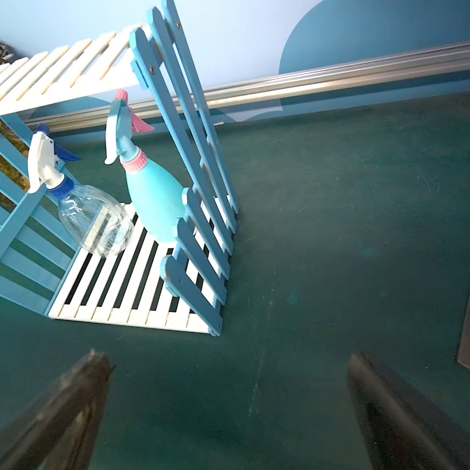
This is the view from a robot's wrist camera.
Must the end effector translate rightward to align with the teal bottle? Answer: No.
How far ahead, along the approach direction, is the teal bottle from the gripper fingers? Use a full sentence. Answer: The axial distance from the jaws to the teal bottle is 29.1 centimetres.
